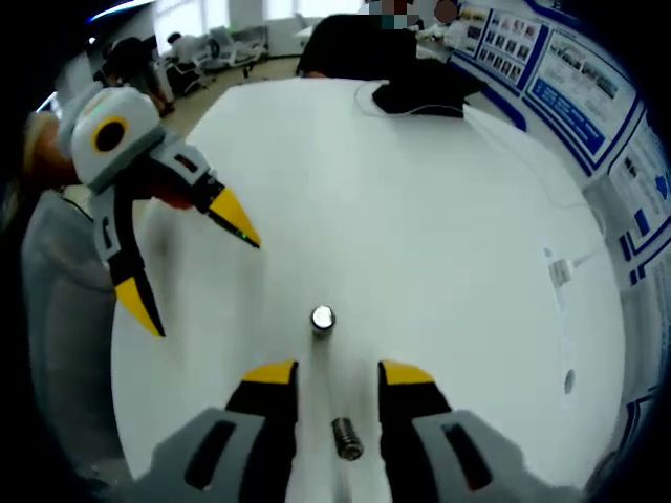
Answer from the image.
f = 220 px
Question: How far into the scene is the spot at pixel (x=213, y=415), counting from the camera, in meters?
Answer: 0.051

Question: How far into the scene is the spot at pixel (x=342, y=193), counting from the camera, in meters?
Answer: 0.234

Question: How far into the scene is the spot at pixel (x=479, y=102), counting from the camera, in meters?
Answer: 1.859

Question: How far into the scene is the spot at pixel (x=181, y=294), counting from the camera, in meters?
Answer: 0.169

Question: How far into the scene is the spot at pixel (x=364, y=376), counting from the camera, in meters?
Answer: 0.157

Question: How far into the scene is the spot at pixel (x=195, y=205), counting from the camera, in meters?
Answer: 0.139

